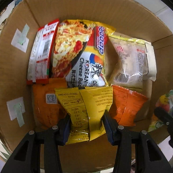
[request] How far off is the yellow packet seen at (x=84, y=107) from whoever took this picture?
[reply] 94 millimeters
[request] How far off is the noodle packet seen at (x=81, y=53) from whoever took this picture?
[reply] 115 millimeters
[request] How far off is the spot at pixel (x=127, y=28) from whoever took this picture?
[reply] 136 millimeters
